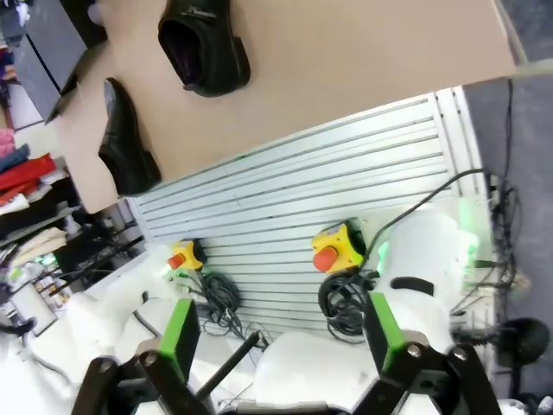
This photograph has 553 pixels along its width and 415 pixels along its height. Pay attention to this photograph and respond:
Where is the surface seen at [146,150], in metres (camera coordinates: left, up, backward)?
(0.280, 0.132, -0.627)

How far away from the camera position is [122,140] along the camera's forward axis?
0.57 m

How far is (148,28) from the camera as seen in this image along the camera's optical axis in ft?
1.60

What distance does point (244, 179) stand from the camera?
2.335 ft

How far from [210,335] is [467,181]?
3.254 feet

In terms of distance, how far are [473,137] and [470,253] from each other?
0.628 ft

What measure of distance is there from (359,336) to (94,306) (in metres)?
0.71

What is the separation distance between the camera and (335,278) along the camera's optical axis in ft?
2.18

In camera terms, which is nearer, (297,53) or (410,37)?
(410,37)

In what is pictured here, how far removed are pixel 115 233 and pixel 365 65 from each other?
10.326 feet

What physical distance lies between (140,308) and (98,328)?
17.3 cm

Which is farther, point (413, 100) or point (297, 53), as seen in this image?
point (413, 100)

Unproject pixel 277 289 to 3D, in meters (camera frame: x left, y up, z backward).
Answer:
(-0.002, -0.203, -0.816)

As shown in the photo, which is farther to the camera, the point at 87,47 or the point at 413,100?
the point at 87,47

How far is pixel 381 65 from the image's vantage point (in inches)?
13.12

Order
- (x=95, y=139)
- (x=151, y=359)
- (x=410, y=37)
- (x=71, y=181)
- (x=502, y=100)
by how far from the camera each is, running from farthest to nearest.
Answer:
(x=71, y=181), (x=502, y=100), (x=95, y=139), (x=410, y=37), (x=151, y=359)

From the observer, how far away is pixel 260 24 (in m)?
0.39

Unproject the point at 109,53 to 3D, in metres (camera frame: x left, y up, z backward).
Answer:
(0.378, 0.359, -0.574)

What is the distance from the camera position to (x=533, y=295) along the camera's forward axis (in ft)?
3.53

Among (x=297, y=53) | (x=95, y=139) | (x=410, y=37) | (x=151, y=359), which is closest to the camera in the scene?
(x=151, y=359)

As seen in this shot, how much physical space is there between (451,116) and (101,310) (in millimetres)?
927

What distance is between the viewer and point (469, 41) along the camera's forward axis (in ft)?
0.87

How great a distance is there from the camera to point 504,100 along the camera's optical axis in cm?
89.0
